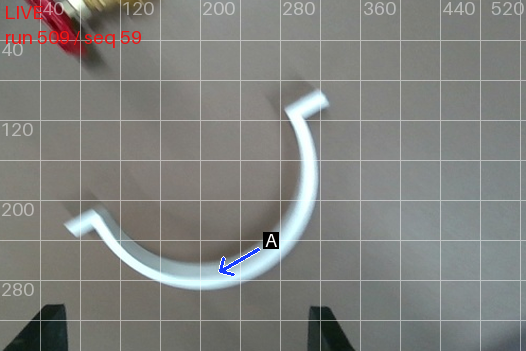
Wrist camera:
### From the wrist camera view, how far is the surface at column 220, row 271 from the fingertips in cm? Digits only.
13.5

